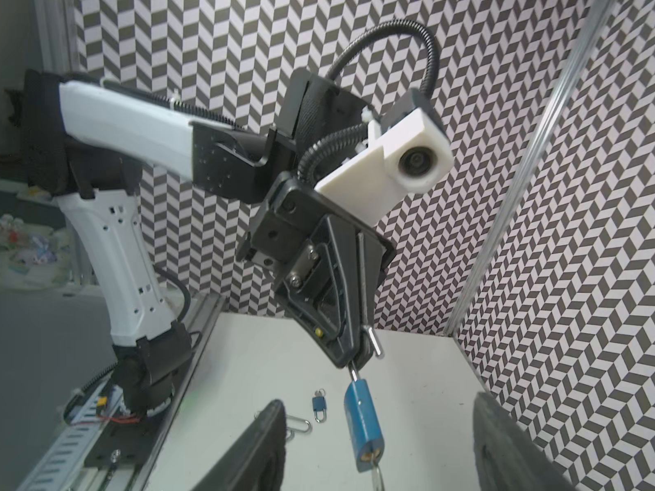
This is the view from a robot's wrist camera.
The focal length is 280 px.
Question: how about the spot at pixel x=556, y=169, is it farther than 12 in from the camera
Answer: Yes

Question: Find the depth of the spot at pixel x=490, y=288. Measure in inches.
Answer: Around 30.2 in

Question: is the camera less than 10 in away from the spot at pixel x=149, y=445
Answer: No

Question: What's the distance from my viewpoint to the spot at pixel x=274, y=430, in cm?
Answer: Around 8.5 cm

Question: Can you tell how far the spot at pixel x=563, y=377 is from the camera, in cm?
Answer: Around 50.1 cm

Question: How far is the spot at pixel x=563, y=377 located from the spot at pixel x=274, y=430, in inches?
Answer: Around 27.6 in

